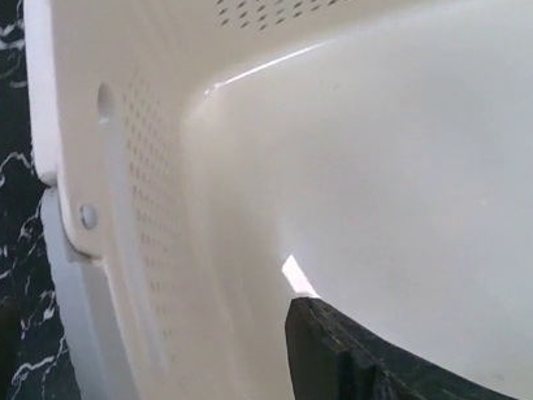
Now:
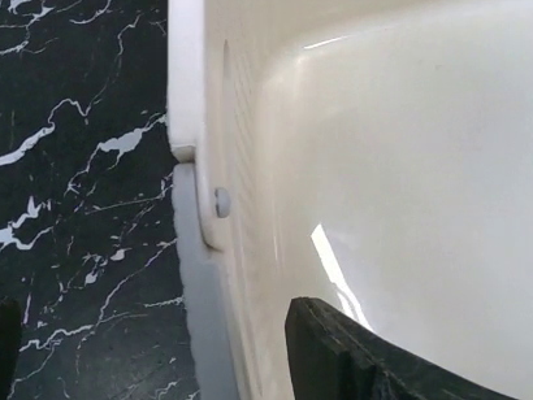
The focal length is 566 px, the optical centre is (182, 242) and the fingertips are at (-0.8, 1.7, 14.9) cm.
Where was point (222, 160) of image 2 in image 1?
[96, 182]
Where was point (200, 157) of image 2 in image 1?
[60, 180]
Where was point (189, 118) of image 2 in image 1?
[49, 148]
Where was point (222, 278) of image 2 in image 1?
[102, 282]
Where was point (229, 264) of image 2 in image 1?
[107, 269]
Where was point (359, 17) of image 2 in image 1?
[261, 51]
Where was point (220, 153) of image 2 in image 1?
[93, 177]
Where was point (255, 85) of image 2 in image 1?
[172, 122]
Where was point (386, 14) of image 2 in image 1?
[286, 46]
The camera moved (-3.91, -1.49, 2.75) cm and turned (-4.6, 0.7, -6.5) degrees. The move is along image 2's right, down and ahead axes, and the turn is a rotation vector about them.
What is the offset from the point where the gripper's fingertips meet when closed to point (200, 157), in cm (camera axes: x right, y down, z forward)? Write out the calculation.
Same point in image 1: (60, 180)
Lens distortion: small
With the camera's turn undone = (60, 180) rotated by (4.6, -0.7, 6.5) degrees = (62, 119)
Parallax in x = 62 - 200 = -138 px
Pixels from centre = 62 - 182 = -120 px
Depth = (focal length * move right - pixels from centre * move ahead) / parallax = (566 * (-3.91) - (-120) * 2.75) / (-138) = (-2213.06 - (-330)) / (-138) = -1883.06 / (-138) = 13.6 cm
Right of the camera = (x - centre x) * depth / focal length = (200 - 182) * 13.6 / 566 = 0.4 cm
Down from the camera = (y - centre y) * depth / focal length = (157 - 242) * 13.6 / 566 = -2.0 cm
Offset = (right, down, depth) - fingertips = (0.4, -2.0, 13.6) - (-0.8, 1.7, 14.9) = (1.2, -3.7, -1.3) cm
Would the fingertips close on that exact spot? no
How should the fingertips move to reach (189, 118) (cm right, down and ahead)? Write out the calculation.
Same point in image 1: (49, 148)
Lens distortion: small
With the camera's turn undone = (49, 148) rotated by (4.6, -0.7, 6.5) degrees = (54, 85)
Parallax in x = 54 - 189 = -135 px
Pixels from centre = 54 - 182 = -128 px
Depth = (focal length * move right - pixels from centre * move ahead) / parallax = (566 * (-3.91) - (-128) * 2.75) / (-135) = (-2213.06 - (-352)) / (-135) = -1861.06 / (-135) = 13.8 cm
Right of the camera = (x - centre x) * depth / focal length = (189 - 182) * 13.8 / 566 = 0.2 cm
Down from the camera = (y - centre y) * depth / focal length = (118 - 242) * 13.8 / 566 = -3.0 cm
Offset = (right, down, depth) - fingertips = (0.2, -3.0, 13.8) - (-0.8, 1.7, 14.9) = (1.0, -4.7, -1.1) cm
Would the fingertips close on that exact spot? no
